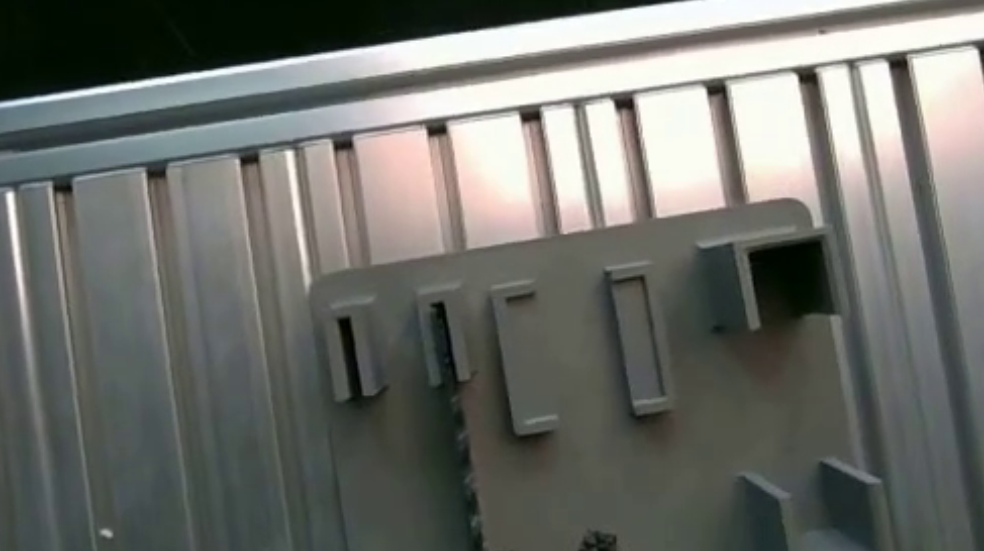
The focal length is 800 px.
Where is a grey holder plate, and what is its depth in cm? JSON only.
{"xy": [645, 370], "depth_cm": 31.6}
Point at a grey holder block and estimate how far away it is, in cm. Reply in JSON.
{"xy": [853, 547], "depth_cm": 29.8}
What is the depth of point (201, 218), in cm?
33.3
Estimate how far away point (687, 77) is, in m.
0.339
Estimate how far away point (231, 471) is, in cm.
32.7
